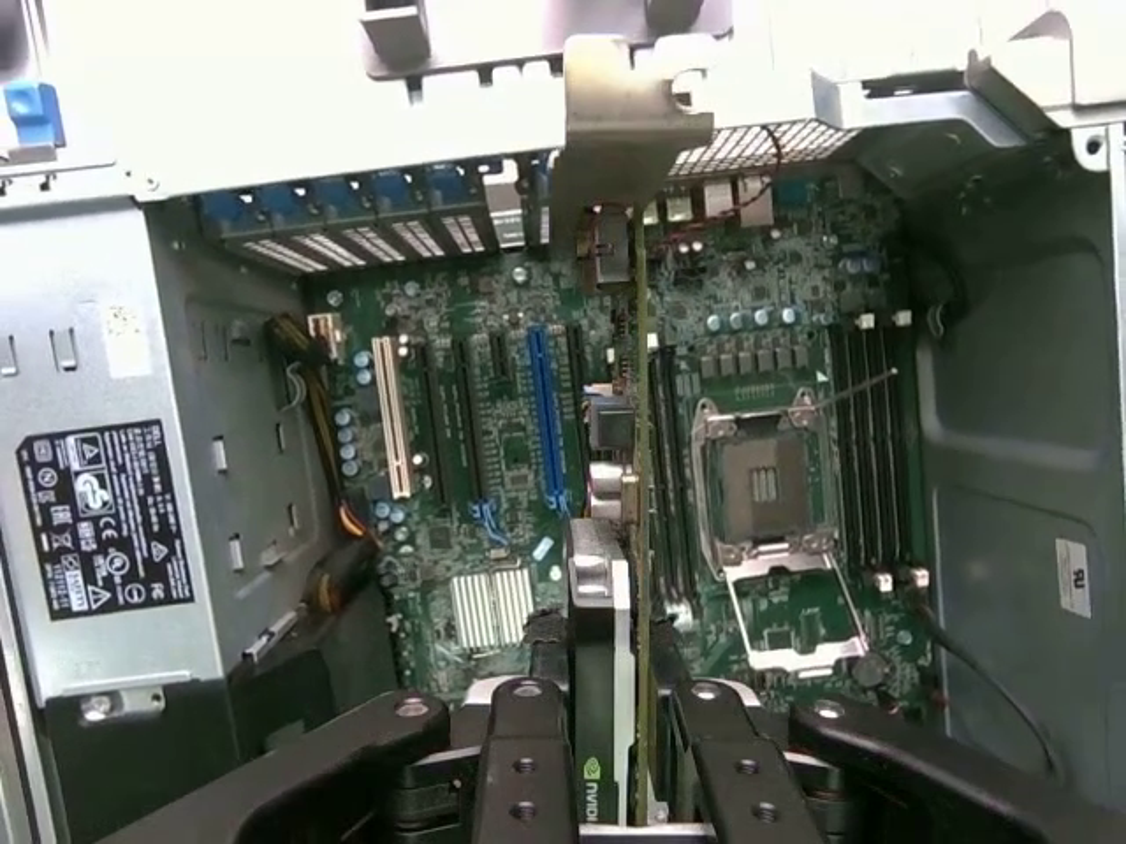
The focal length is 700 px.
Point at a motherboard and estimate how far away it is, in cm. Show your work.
Pixel: (475, 368)
Edges: (367, 504), (917, 436)
Span in the image = √((917 − 367)² + (504 − 436)²) = 554 px
True span ≈ 30.9 cm
Depth = focal length × true span / span in the image = 700 × 30.9 / 554 = 39.0 cm
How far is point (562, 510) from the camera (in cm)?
37.7
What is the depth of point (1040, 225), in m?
0.28
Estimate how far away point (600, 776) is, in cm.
12.7
